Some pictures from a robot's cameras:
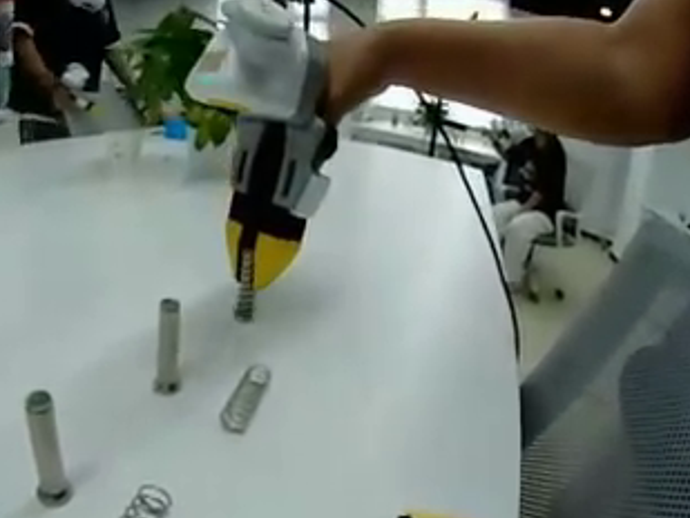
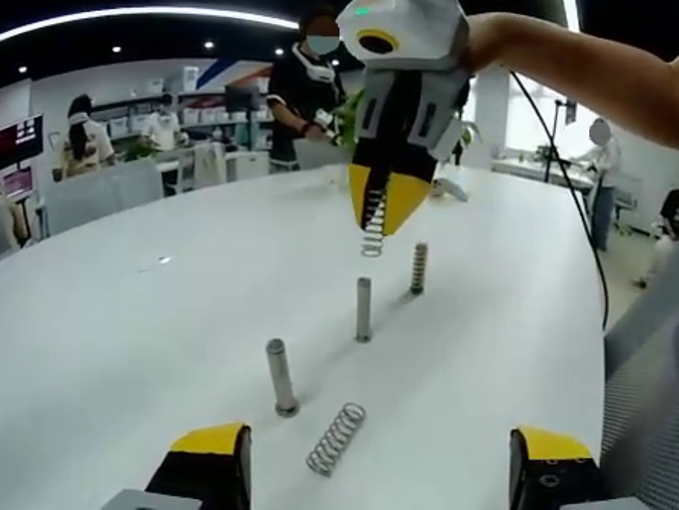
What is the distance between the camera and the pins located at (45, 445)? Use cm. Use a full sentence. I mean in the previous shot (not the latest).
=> The pins located at (45, 445) appear at a camera distance of 14.8 cm.
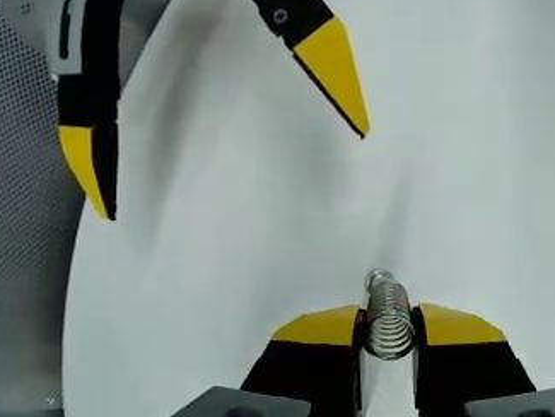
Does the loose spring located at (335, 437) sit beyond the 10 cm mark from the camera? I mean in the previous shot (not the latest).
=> yes
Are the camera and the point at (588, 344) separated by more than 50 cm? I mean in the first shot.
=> no
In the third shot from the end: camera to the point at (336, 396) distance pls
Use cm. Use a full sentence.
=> The camera sees the point at (336, 396) at a depth of 29.1 cm.
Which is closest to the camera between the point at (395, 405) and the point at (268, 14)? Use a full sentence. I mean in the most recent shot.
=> From the camera's viewpoint, the closer of the point at (395, 405) and the point at (268, 14) is the point at (268, 14).
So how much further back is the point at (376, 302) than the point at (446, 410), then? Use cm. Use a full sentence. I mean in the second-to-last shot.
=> The point at (376, 302) sits deeper in the scene than the point at (446, 410), by 14.7 cm.
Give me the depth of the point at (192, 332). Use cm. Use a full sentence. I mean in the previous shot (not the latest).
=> The distance between the lens and the point at (192, 332) is 29.1 cm.
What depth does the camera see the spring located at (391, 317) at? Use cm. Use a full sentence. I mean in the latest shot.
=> The spring located at (391, 317) appears at a camera distance of 11.0 cm.
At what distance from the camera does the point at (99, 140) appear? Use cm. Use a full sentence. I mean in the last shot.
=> The camera sees the point at (99, 140) at a depth of 15.2 cm.
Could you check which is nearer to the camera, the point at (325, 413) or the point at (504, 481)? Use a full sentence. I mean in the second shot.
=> Comparing the point at (325, 413) with the point at (504, 481), the nearer to the camera is the point at (504, 481).
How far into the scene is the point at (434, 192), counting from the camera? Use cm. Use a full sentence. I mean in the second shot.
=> The photo places the point at (434, 192) at a depth of 89.7 cm.
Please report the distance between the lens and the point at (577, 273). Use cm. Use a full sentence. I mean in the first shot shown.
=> The camera is separated from the point at (577, 273) by 384.2 cm.
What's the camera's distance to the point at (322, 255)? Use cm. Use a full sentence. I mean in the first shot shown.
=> Relative to the camera, the point at (322, 255) sits at a depth of 53.8 cm.
